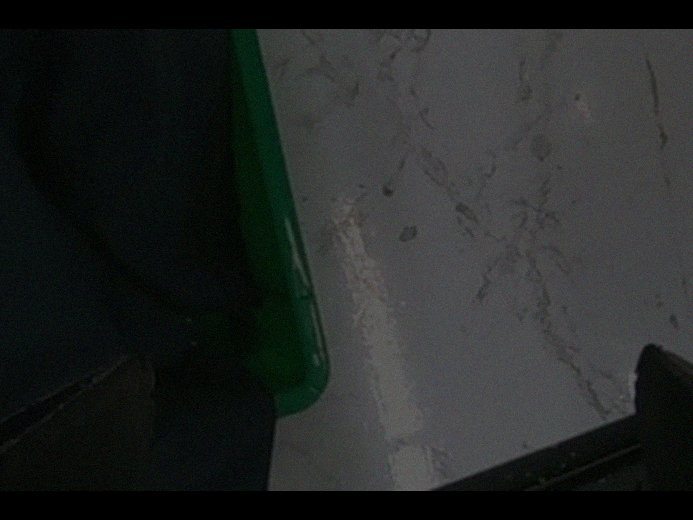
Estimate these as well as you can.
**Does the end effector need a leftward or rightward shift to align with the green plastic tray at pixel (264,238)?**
Pretty sure it's left.

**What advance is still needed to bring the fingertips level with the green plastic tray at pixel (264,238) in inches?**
About 6.4 inches along the axis.

